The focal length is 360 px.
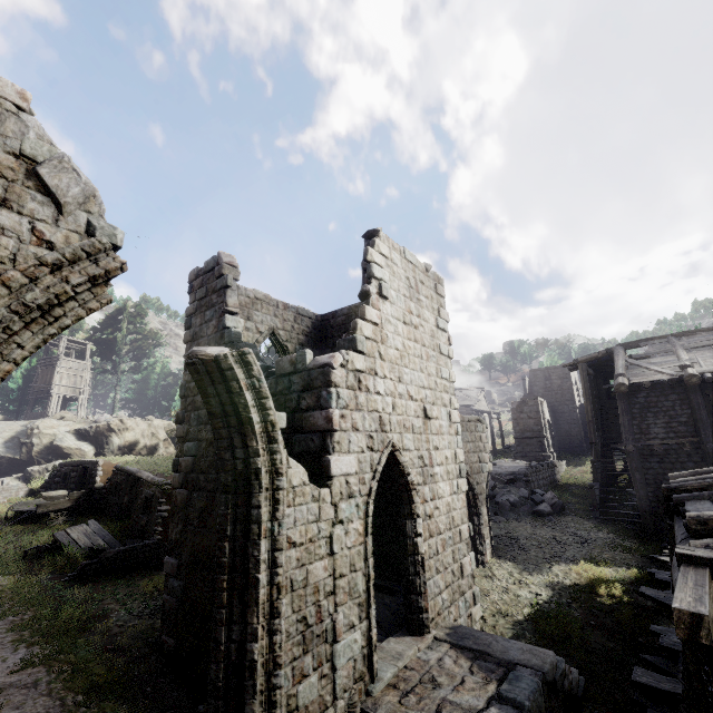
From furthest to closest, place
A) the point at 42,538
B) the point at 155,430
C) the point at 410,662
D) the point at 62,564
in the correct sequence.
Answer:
the point at 155,430, the point at 42,538, the point at 62,564, the point at 410,662

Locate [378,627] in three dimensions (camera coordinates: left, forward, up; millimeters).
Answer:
(-509, 8359, -6361)

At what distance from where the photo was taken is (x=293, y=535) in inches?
220

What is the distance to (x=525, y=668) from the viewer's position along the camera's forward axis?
662 centimetres

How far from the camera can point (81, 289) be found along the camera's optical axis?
3.90 meters

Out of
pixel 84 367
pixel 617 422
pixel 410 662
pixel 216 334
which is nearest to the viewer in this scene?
pixel 410 662

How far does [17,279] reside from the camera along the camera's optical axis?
335cm

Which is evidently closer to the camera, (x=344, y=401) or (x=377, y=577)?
(x=344, y=401)

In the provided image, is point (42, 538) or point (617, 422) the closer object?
point (42, 538)

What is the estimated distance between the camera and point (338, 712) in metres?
5.54

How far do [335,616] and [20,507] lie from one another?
69.4 feet

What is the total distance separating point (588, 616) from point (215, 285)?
583 inches

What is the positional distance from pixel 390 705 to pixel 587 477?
1162 inches

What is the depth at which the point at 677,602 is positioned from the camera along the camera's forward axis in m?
2.63

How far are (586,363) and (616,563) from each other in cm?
1483

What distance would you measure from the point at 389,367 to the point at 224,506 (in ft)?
15.9

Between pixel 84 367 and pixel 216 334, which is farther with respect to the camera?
pixel 84 367

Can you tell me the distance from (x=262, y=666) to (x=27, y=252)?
5.60m

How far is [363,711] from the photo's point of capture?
5.74 m

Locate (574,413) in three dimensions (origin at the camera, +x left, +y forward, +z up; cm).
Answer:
(-2354, 3853, -620)

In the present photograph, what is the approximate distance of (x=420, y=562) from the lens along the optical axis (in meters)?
8.12

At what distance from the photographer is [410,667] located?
6.79 m

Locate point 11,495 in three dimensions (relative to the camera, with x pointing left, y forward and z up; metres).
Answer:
(22.20, 22.95, -8.93)
